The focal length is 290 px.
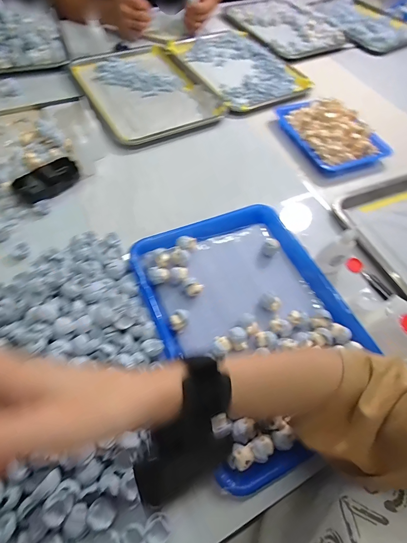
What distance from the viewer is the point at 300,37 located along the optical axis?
84.1cm

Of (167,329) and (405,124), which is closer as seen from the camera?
(167,329)

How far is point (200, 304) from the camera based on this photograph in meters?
0.401

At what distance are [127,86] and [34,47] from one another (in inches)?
9.43

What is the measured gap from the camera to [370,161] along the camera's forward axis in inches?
23.14

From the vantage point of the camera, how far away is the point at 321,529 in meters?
0.234

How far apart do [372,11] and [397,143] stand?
1.813ft

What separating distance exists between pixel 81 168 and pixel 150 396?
1.516 ft

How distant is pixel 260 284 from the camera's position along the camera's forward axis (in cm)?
42.8

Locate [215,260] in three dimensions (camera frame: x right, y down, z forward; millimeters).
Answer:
(18, -16, 440)

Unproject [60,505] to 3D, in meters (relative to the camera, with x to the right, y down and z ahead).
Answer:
(-0.132, 0.215, 0.263)

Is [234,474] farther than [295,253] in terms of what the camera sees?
No

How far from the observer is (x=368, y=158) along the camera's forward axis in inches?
22.76

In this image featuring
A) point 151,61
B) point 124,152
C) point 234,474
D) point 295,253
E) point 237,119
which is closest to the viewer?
point 234,474

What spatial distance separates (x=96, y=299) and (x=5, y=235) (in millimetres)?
197

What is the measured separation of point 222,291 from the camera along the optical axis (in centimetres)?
41.6

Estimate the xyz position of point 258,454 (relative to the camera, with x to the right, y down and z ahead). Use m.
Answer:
(0.057, 0.189, 0.296)

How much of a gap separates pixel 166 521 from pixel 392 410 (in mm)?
234

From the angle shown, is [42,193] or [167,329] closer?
[167,329]

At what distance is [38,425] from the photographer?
138 mm

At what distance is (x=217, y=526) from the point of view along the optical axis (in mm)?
286

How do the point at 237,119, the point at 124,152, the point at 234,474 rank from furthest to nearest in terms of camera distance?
the point at 237,119
the point at 124,152
the point at 234,474

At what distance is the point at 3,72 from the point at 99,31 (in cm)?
26.0
